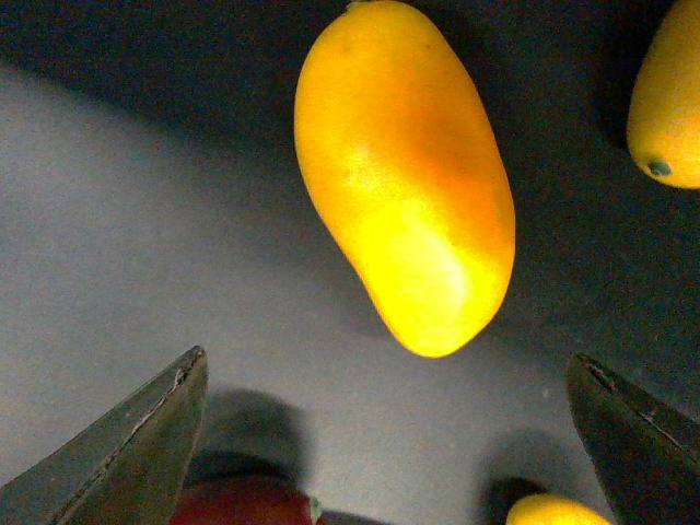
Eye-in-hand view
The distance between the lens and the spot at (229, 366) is 17.3 centimetres.
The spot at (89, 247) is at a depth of 15.8 centimetres.
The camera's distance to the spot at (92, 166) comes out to 15.4 centimetres.
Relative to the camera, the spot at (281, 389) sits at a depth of 17.9 centimetres.
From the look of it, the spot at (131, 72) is 15.3 centimetres from the camera.
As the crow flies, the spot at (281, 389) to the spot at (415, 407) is 6.0 centimetres.
